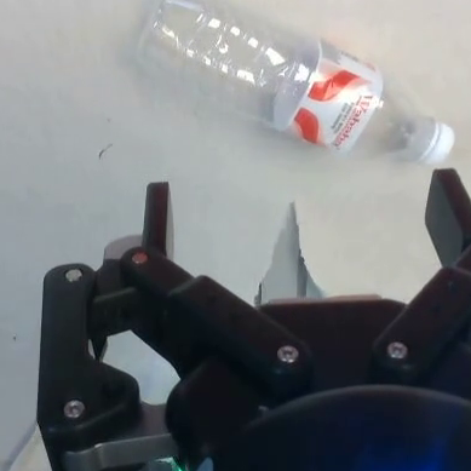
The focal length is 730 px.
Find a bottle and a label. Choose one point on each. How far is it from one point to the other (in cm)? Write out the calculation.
Bottle: pixel (286, 80), depth ~ 48.7 cm
Label: pixel (343, 98), depth ~ 48.1 cm
Difference in the image plane ~ 3.9 cm
Depth difference = 48.7 - 48.1 = 0.6 cm
Total distance = sqrt(difference in the image plane**2 + depth difference**2) = sqrt(3.9**2 + 0.6**2) = 3.9 cm
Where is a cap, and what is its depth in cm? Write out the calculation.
Position in the image: (442, 142)
Opposite edges: (431, 163), (448, 126)
Size in the image = sqrt((448 - 431)**2 + (163 - 126)**2) = 41 px
True size ~ 2.8 cm
Depth = focal length * true size / size in the image = 730 * 2.8 / 41 = 49.9 cm
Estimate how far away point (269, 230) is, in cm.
61.1
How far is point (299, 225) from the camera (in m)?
0.604
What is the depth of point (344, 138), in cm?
49.8
